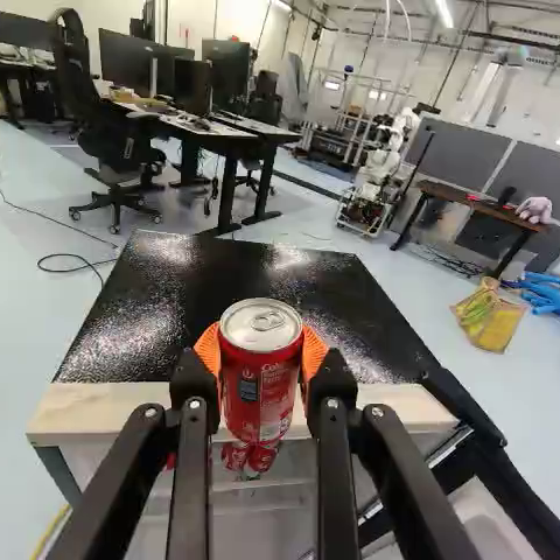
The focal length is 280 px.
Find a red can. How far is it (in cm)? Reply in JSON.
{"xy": [259, 327], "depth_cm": 18.0}
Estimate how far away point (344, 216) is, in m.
2.97
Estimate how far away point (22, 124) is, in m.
3.85
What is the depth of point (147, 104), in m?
2.05
